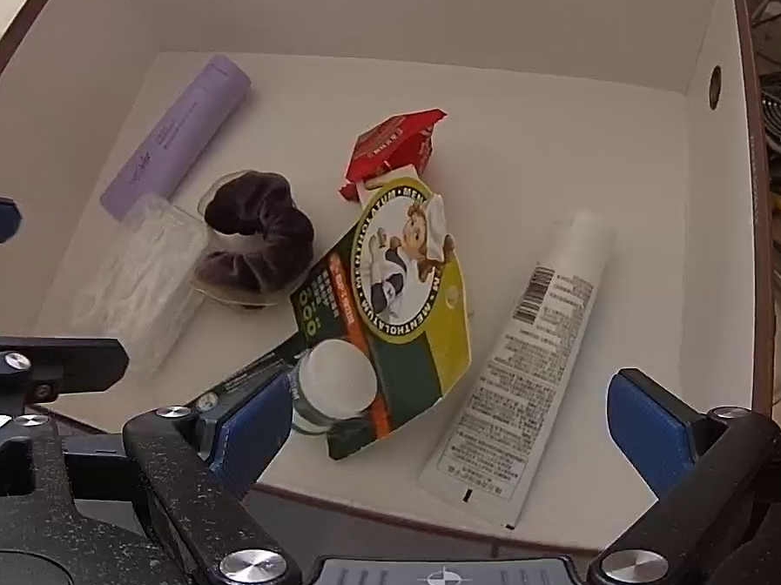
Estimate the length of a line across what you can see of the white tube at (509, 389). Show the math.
True span ≈ 13.8 cm
Opposite edges: (464, 508), (578, 213)
Span in the image = √((578 - 464)² + (508 - 213)²) = 316 px
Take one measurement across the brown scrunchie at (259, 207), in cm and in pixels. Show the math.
True span ≈ 5.7 cm
Opposite edges: (249, 294), (268, 173)
Span in the image = √((268 - 249)² + (294 - 173)²) = 122 px
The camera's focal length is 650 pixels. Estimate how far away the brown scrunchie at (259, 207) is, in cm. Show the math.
Depth = focal length · true span / span in the image = 650 · 5.7 / 122 = 30.4 cm
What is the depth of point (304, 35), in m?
0.358
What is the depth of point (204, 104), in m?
0.339
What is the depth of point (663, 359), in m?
0.277
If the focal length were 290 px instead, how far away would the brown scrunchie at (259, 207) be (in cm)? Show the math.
Depth = focal length · true span / span in the image = 290 · 5.7 / 122 = 13.5 cm
